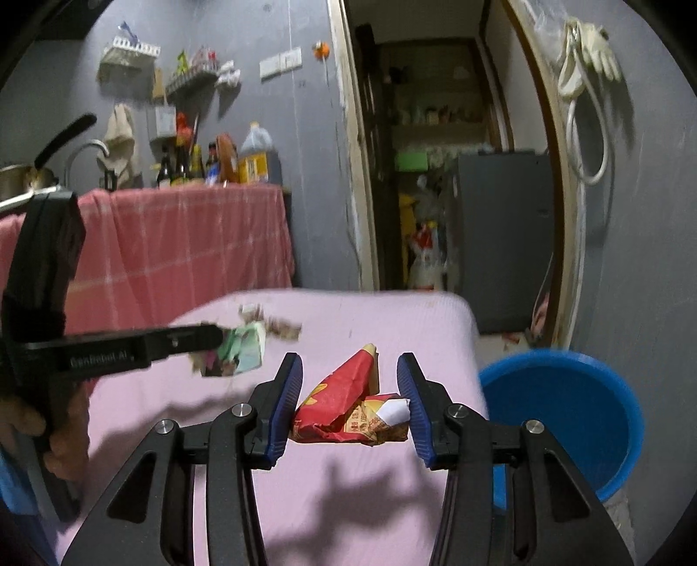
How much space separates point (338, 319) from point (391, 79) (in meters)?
2.187

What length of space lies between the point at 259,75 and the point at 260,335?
102.7cm

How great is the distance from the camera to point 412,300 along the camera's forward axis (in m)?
0.390

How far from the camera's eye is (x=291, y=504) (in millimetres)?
112

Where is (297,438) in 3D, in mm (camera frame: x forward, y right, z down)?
(89, -18, 56)

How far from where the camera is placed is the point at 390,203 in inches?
61.71

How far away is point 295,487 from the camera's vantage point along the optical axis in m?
0.124

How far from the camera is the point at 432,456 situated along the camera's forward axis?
63mm

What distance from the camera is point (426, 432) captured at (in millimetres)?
71

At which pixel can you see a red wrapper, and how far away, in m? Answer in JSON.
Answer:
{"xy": [344, 405], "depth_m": 0.096}

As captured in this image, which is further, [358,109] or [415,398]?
[358,109]

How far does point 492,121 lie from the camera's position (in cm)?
146.6

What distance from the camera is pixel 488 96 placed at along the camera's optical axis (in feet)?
4.576

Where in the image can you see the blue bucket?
(566, 418)

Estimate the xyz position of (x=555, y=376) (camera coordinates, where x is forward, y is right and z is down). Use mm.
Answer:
(302, 324, 134)

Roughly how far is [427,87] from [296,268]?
6.087ft

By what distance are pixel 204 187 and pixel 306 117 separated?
18.70 inches

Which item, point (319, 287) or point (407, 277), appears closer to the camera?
point (319, 287)

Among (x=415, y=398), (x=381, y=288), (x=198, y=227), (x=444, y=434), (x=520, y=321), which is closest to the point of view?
(x=444, y=434)
